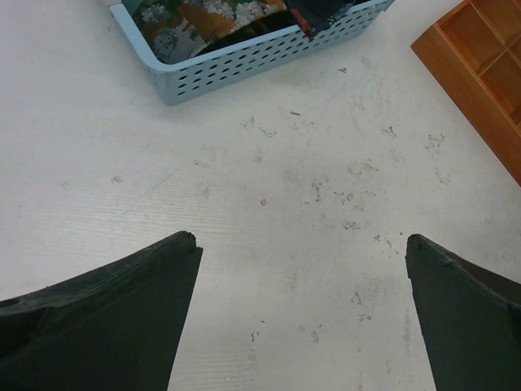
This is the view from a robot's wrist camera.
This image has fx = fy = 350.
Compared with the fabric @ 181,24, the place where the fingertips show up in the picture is lower.
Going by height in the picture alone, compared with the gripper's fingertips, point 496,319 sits lower.
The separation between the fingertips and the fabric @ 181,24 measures 25.0 centimeters.
